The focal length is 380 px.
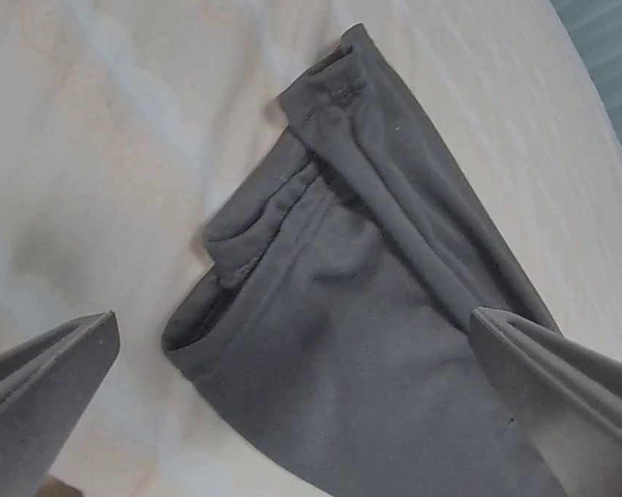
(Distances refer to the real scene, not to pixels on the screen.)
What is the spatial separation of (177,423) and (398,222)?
0.137 meters

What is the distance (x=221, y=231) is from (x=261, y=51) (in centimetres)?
9.1

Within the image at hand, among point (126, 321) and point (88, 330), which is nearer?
point (88, 330)

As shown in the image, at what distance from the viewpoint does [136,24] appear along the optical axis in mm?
125

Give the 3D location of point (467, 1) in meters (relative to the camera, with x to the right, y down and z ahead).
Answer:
(0.194, -0.280, 0.373)

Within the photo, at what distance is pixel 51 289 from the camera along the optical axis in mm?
106

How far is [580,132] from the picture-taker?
2.098ft

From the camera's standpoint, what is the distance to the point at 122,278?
121 millimetres

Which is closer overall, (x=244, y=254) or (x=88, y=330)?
(x=88, y=330)

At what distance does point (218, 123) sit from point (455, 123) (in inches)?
8.22

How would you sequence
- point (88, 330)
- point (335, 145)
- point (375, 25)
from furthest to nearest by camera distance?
point (375, 25) → point (335, 145) → point (88, 330)

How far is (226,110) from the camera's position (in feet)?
0.493

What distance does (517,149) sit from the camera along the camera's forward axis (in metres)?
0.363

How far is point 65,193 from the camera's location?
0.109 m

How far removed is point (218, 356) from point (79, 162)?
84mm

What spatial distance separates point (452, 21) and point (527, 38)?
1.065ft

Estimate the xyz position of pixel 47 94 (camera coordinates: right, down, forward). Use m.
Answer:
(-0.089, -0.046, 0.104)

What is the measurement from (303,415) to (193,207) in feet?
0.331

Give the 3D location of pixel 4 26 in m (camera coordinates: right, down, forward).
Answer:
(-0.106, -0.069, 0.092)

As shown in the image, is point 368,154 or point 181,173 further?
point 368,154

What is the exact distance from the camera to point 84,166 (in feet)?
0.370

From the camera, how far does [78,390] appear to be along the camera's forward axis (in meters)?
0.081

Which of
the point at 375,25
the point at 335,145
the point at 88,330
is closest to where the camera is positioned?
the point at 88,330
